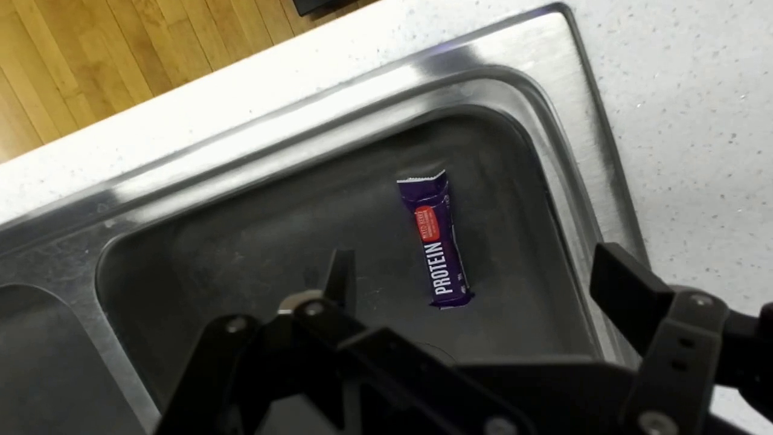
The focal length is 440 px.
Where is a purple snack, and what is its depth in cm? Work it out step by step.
Position in the image: (436, 248)
Edge pixels: (421, 177), (451, 306)
Apparent size = √((451 − 421)² + (306 − 177)²) = 132 px
Physical size ≈ 13.9 cm
Distance = focal length × physical size ÷ apparent size = 440 × 13.9 ÷ 132 = 46.3 cm
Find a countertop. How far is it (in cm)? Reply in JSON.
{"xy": [713, 150], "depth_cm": 29.8}
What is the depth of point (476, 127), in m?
0.415
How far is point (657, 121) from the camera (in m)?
0.296
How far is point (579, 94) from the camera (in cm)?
29.1
